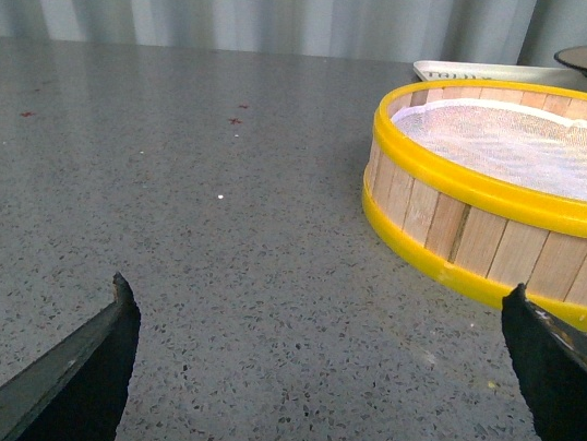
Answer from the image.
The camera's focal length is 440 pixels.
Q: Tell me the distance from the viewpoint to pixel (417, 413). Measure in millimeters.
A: 179
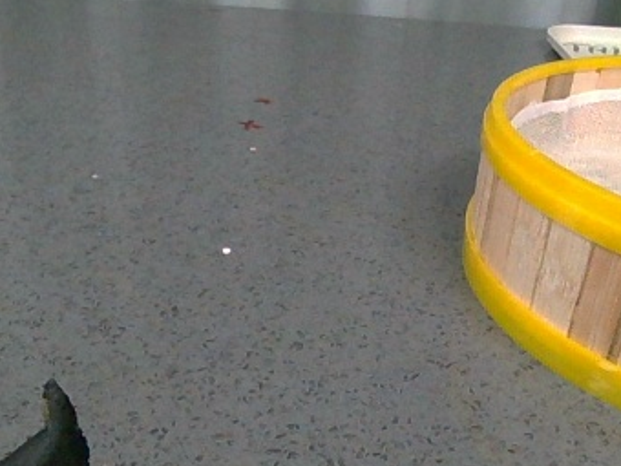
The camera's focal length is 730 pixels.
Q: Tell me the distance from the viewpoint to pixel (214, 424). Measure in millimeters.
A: 223
